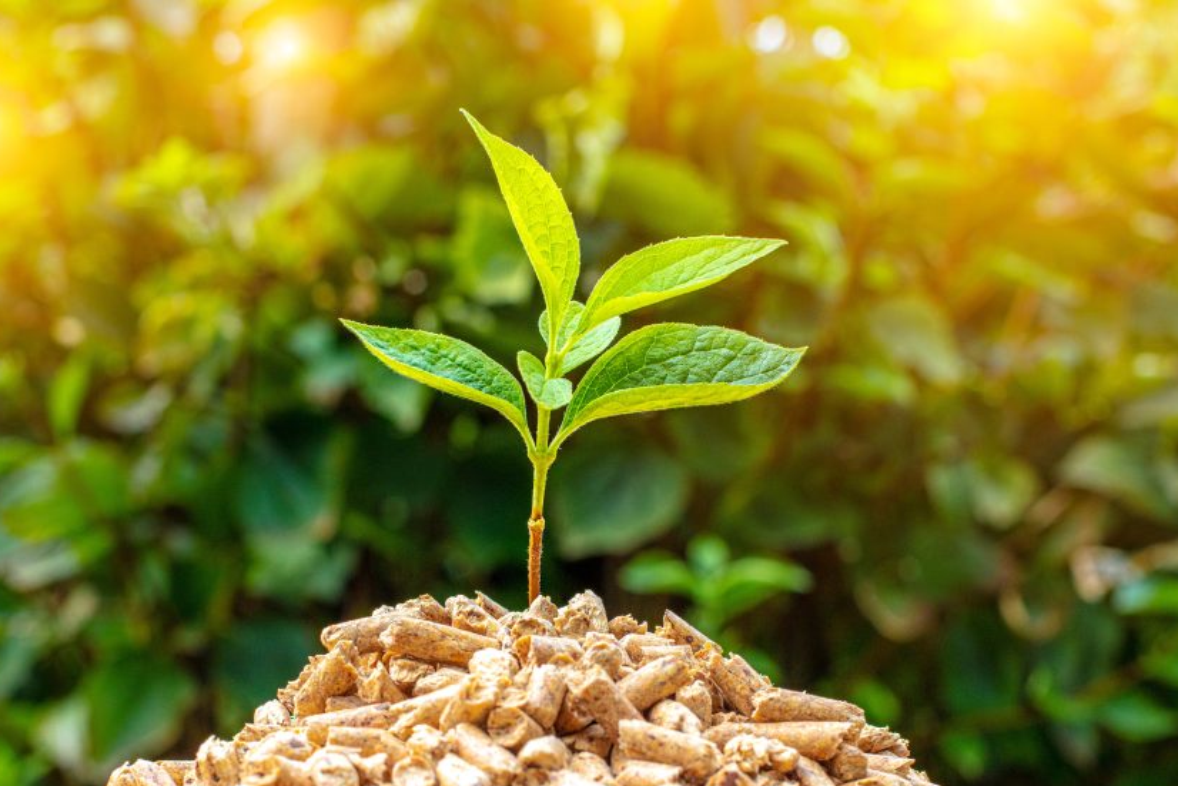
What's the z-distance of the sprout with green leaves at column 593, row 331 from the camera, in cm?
Its depth is about 30.4 centimeters.

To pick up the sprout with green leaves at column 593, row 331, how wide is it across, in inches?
2.6 inches wide.

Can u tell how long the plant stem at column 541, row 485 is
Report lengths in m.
Around 0.038 meters, longest side.

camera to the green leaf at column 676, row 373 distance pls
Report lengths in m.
I'd say 0.291 meters.

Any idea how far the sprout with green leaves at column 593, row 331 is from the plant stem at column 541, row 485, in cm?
2.5 centimeters

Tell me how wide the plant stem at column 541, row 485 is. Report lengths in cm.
0.2 centimeters

